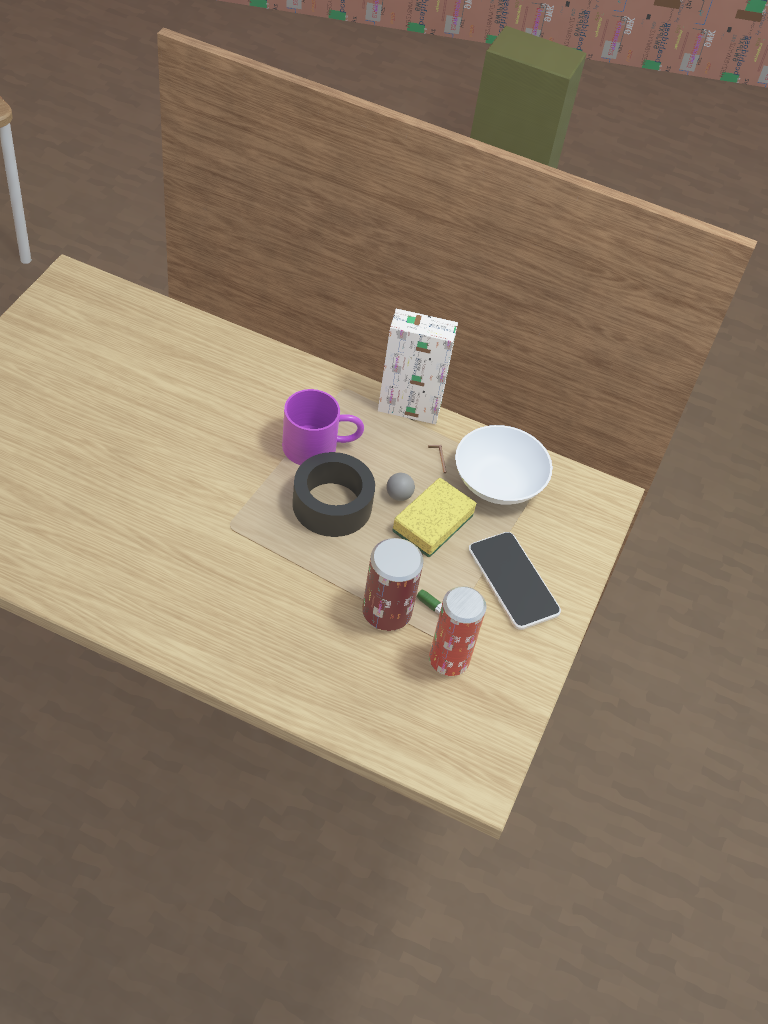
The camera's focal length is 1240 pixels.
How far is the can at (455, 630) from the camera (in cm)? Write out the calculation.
Actual size ~ 5.1 cm
Endpoints: (436, 626), (477, 636)
Size in pixels = sqrt((477 - 436)**2 + (636 - 626)**2) = 42 px
Distance = focal length * actual size / size in pixels = 1240 * 5.1 / 42 = 150.6 cm
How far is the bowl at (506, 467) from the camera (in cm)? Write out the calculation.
Actual size ~ 13.0 cm
Endpoints: (471, 432), (534, 495)
Size in pixels = sqrt((534 - 471)**2 + (495 - 432)**2) = 89 px
Distance = focal length * actual size / size in pixels = 1240 * 13.0 / 89 = 181.1 cm
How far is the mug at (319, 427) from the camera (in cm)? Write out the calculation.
Actual size ~ 9.3 cm
Endpoints: (305, 390), (328, 451)
Size in pixels = sqrt((328 - 305)**2 + (451 - 390)**2) = 65 px
Distance = focal length * actual size / size in pixels = 1240 * 9.3 / 65 = 177.4 cm
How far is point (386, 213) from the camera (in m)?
2.080
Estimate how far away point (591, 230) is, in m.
1.932
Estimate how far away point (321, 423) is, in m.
1.799
